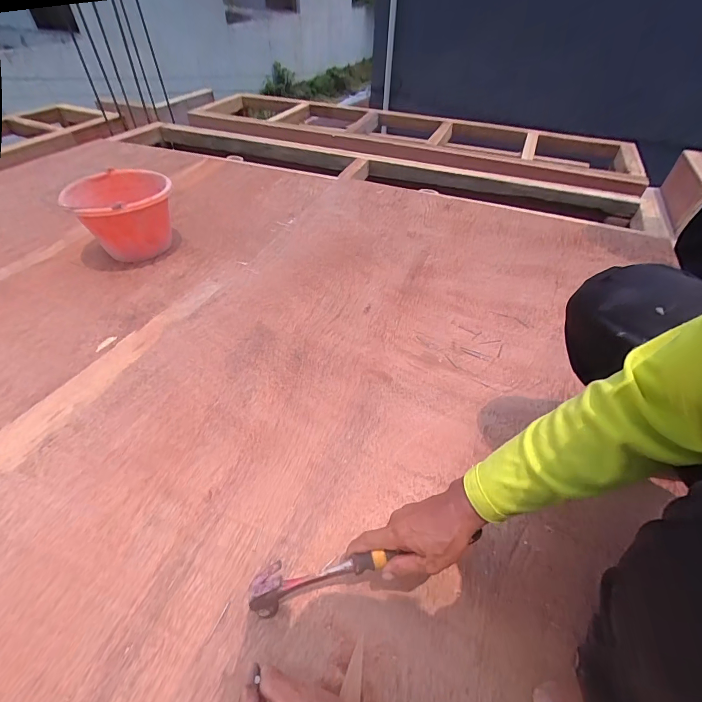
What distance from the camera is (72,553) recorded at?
482mm

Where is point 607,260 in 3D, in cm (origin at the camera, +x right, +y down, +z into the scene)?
(75.5, -26.7, 106.8)

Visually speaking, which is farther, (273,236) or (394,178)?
(394,178)

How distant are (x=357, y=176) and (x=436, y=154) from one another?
1.370 feet

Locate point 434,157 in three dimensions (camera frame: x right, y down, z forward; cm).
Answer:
(36.3, -84.2, 158.0)

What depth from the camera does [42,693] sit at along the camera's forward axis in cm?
38.7

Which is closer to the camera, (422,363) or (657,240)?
(422,363)

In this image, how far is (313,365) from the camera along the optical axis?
0.72 m

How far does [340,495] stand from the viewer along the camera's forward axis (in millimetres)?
542

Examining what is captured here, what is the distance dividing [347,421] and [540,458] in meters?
0.34

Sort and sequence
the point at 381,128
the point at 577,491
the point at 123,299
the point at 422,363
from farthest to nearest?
1. the point at 381,128
2. the point at 123,299
3. the point at 422,363
4. the point at 577,491

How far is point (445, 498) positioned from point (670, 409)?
226mm

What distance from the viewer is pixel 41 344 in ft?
2.46

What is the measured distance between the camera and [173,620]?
432 mm

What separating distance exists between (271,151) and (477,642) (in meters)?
1.81

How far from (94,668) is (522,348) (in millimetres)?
836

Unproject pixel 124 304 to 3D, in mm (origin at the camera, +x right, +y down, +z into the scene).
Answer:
(-520, -107, 832)

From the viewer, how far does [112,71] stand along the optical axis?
64.04 inches

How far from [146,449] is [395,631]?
45.0 centimetres

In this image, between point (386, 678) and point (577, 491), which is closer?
point (577, 491)

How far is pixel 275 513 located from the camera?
0.52m

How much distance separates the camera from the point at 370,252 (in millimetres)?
1027

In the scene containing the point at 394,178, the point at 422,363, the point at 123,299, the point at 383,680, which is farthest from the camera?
the point at 394,178
